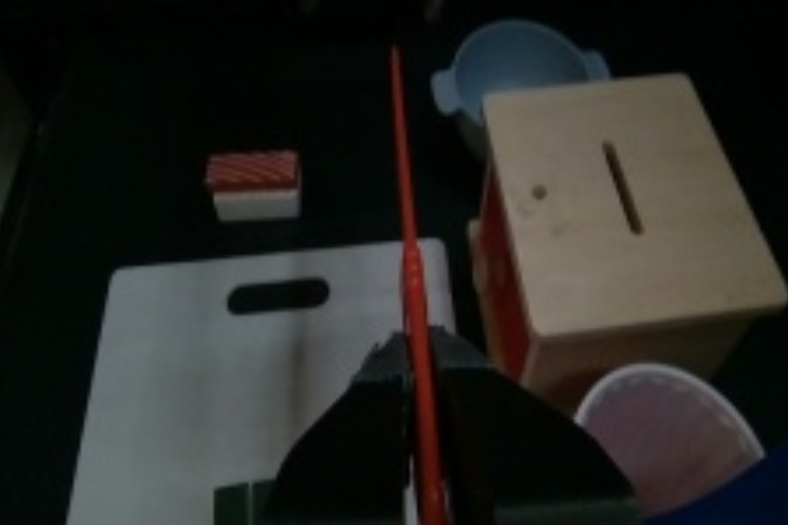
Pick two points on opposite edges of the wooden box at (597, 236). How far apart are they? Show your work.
Physical size ≈ 17.7 cm
Endpoints: (475, 267), (743, 200)
Size in pixels = √((743 - 475)² + (267 - 200)²) = 276 px
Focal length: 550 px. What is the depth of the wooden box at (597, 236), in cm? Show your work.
Depth = focal length × physical size / size in pixels = 550 × 17.7 / 276 = 35.3 cm
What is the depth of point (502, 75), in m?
0.529
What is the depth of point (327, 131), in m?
0.515
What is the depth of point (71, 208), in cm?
47.2
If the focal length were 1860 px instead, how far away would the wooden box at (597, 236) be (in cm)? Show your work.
Depth = focal length × physical size / size in pixels = 1860 × 17.7 / 276 = 119.3 cm
